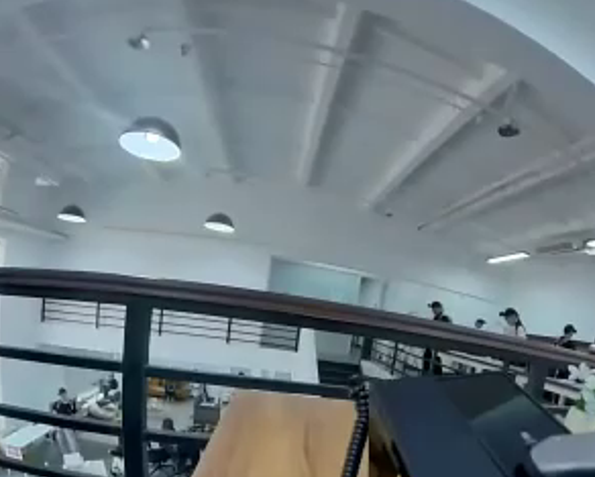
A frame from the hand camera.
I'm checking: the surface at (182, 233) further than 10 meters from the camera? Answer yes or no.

No.

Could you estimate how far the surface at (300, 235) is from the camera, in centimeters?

Around 602.7 centimeters.

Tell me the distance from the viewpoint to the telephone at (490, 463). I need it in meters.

The camera is 0.110 meters from the telephone at (490, 463).

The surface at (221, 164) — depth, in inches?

221.2 inches from the camera.

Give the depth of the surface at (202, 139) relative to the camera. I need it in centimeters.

The depth is 495.4 centimeters.

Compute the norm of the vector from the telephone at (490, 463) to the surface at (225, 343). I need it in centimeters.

Best guess: 594.9 centimeters.

